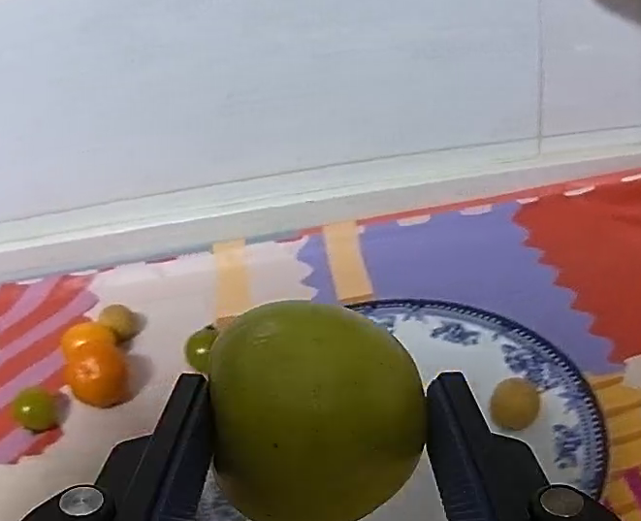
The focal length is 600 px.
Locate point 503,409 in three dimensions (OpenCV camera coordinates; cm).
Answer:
(9.5, 7.8, 29.4)

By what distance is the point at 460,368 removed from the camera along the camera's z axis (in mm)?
339

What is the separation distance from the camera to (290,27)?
0.40 m

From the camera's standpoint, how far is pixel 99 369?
1.100 feet

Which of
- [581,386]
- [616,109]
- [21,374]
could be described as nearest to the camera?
[581,386]

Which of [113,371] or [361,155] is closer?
[113,371]

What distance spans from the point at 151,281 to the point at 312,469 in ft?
1.22

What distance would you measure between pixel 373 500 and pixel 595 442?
209mm

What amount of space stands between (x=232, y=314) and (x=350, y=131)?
163 millimetres

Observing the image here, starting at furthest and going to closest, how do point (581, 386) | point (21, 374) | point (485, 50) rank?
point (485, 50) → point (21, 374) → point (581, 386)

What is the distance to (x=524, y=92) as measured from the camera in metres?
0.44

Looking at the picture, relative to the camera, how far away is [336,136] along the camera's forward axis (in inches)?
17.65

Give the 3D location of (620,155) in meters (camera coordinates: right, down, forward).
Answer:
(0.259, -0.087, 0.465)

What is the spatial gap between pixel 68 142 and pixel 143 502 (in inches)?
16.02

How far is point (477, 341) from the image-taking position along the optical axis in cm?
35.0

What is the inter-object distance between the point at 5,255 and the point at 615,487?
1.535 ft

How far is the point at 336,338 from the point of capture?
10.9 cm

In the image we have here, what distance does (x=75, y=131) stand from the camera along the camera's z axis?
1.382ft

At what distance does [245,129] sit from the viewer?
437mm

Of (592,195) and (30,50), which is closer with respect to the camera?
(30,50)

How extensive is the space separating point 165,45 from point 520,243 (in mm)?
301

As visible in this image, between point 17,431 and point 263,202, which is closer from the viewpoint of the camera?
point 17,431

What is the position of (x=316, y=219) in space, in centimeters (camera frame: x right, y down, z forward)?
(-0.3, -3.2, 46.6)
